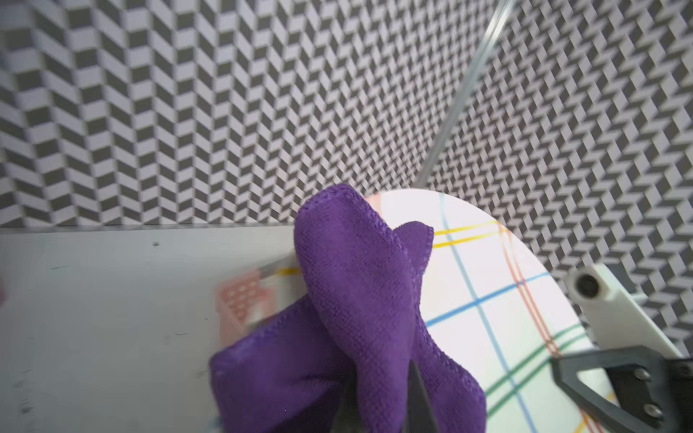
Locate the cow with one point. I can't find the cow in this picture.
